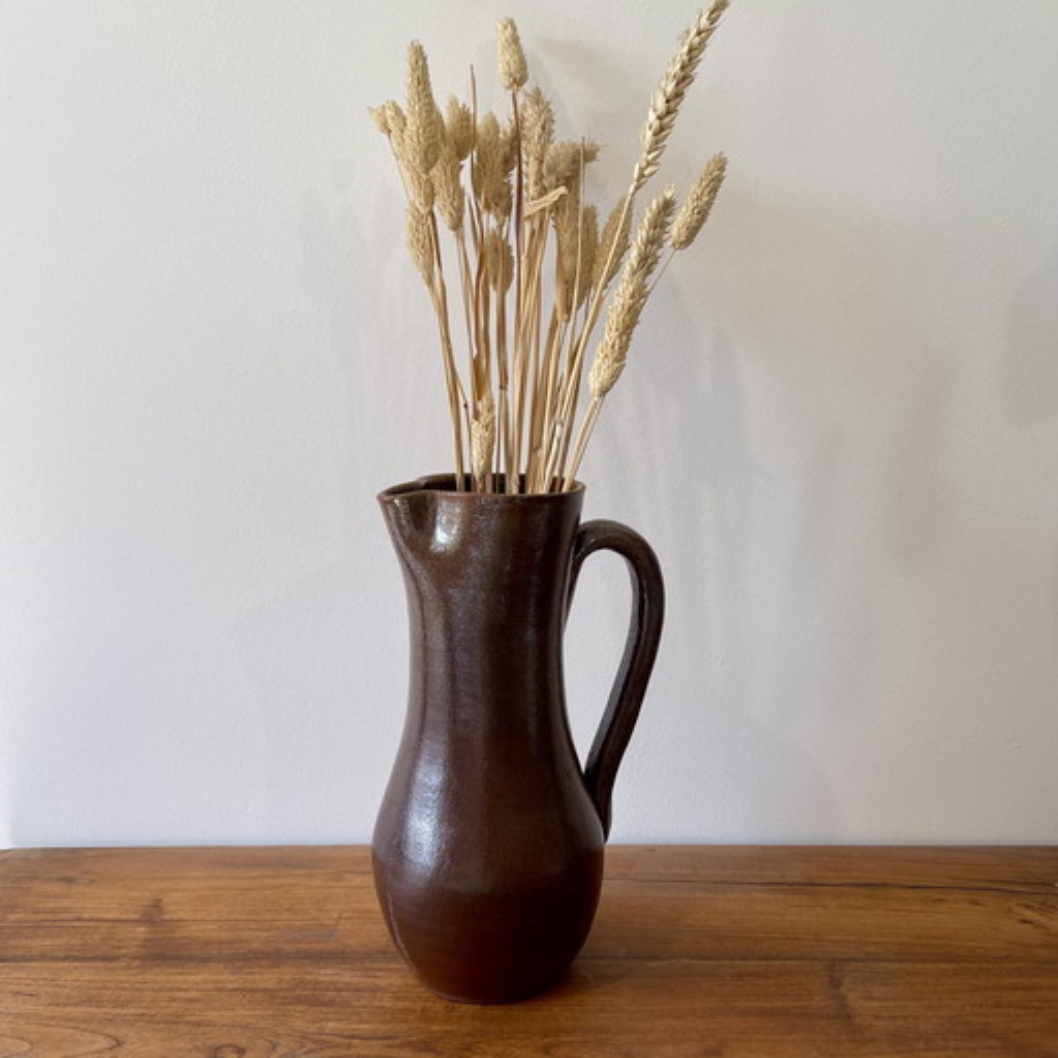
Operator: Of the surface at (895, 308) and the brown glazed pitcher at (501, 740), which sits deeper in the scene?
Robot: The surface at (895, 308)
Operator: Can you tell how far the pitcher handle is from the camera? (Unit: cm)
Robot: 86.0 cm
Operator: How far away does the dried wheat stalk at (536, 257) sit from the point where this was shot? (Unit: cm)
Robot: 85.0 cm
